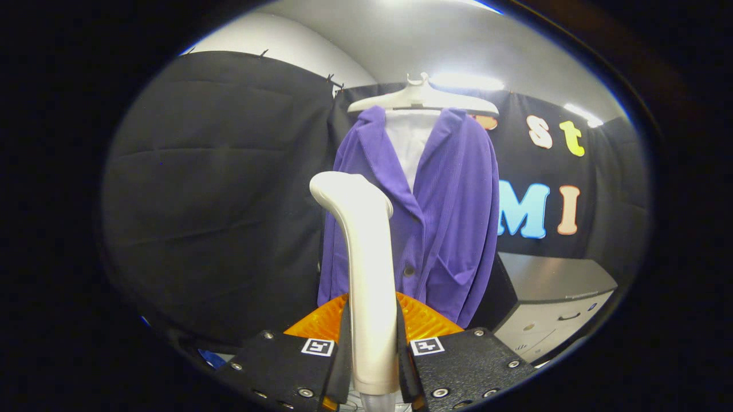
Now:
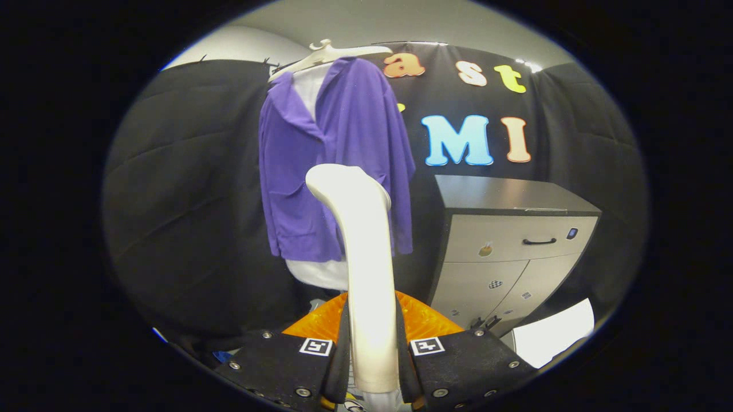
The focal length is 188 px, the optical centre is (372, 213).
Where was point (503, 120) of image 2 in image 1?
[561, 189]
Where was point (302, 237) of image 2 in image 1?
hidden
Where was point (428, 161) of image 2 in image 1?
hidden
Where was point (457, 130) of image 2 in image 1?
[519, 200]
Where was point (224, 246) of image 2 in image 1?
[251, 272]
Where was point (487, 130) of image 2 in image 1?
[547, 201]
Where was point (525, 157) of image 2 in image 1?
[573, 229]
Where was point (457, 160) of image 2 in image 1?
[513, 231]
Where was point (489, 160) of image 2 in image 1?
[542, 233]
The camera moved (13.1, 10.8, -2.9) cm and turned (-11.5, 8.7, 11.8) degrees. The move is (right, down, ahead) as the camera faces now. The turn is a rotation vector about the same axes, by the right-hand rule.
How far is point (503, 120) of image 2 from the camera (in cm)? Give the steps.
In image 1: (561, 189)
Lens distortion: too large to triangulate
Depth by eye ≈ 67.7 cm
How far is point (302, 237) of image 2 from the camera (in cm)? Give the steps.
In image 1: hidden, so can't triangulate
Depth by eye ≈ 43.4 cm
